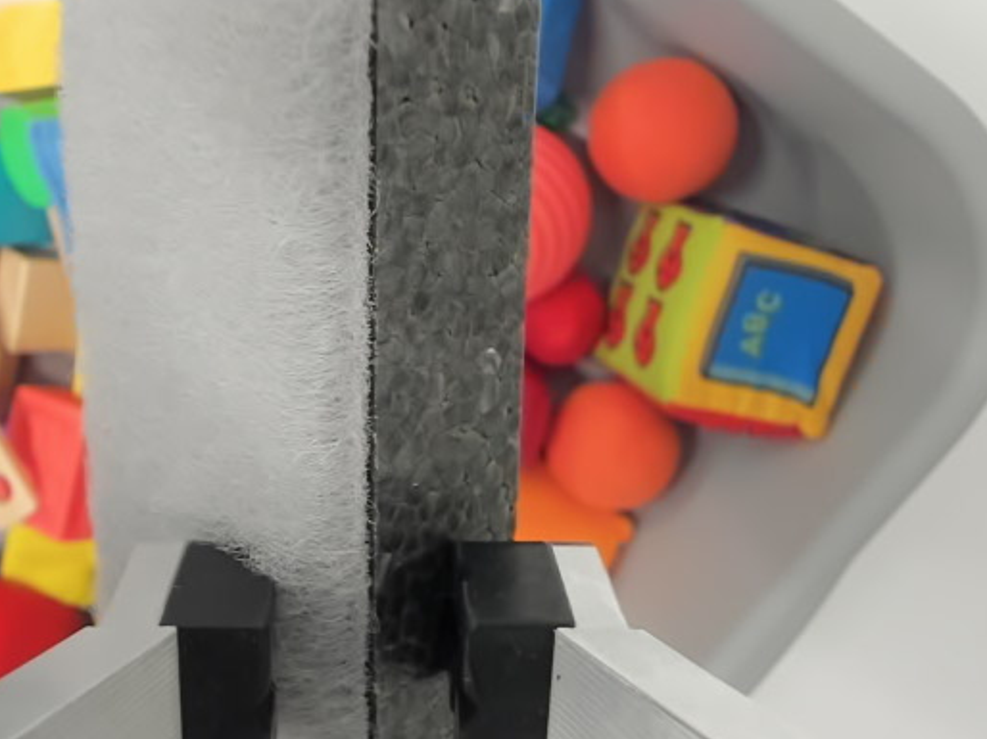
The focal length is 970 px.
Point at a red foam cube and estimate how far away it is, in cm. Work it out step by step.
Location: (43, 419)
Endpoints: (42, 387), (55, 538)
Size in the image = √((55 − 42)² + (538 − 387)²) = 152 px
Actual size ≈ 6.5 cm
Depth = focal length × actual size ÷ size in the image = 970 × 6.5 ÷ 152 = 41.5 cm
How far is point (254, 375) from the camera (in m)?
0.128
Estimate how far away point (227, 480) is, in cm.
13.4
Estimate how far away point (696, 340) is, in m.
0.385
